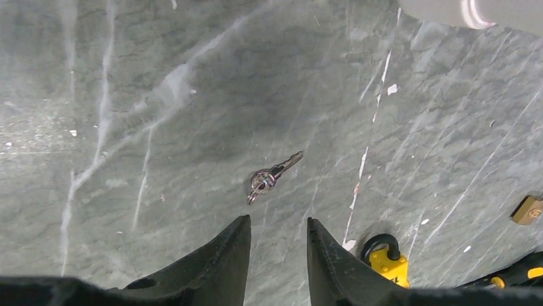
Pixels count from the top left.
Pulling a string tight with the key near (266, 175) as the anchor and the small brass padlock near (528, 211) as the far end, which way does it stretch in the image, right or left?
right

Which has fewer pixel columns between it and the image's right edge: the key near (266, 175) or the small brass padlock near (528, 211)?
the small brass padlock

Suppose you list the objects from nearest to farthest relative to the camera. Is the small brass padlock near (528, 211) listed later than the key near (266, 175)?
yes

